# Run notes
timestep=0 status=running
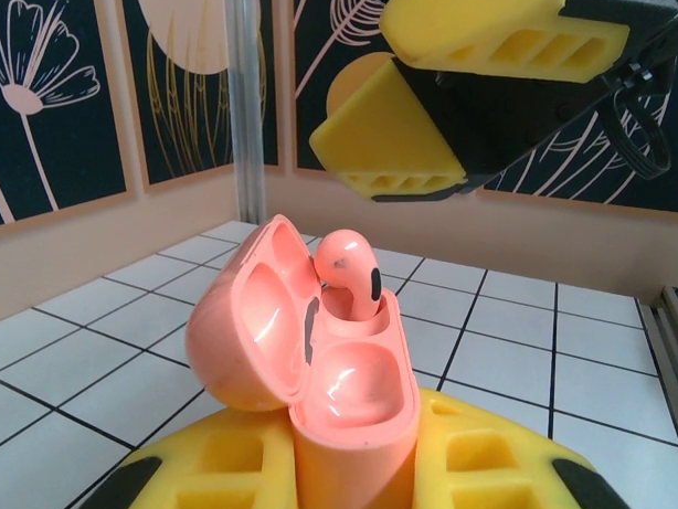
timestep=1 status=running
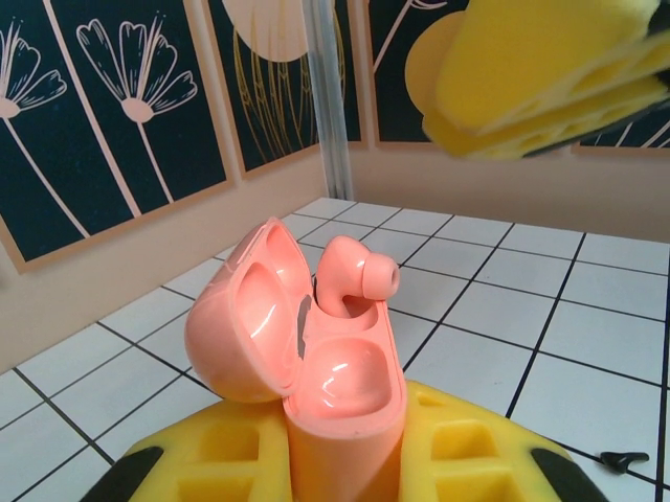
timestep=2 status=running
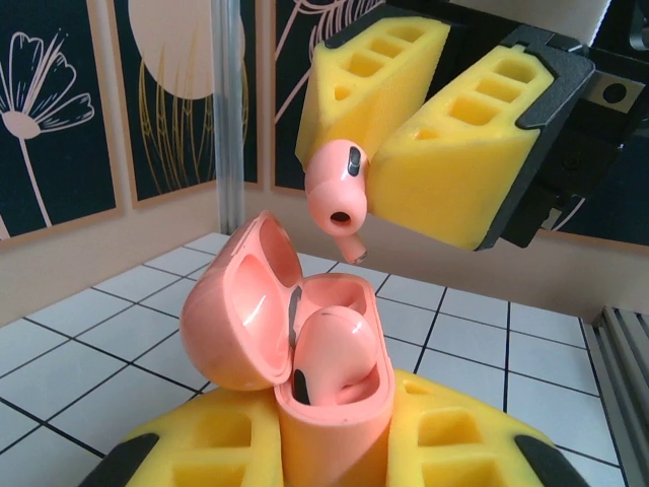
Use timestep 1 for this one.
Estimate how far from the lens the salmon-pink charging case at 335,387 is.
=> 3.1 inches
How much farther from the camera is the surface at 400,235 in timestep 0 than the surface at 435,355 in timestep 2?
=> 11.3 inches
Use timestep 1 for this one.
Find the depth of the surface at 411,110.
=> 29.7 inches
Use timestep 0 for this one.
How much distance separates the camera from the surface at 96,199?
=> 23.9 inches
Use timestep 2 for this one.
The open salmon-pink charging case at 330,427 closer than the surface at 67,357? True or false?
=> true
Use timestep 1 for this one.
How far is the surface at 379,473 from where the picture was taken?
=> 2.7 inches
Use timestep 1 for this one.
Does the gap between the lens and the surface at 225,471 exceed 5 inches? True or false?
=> false
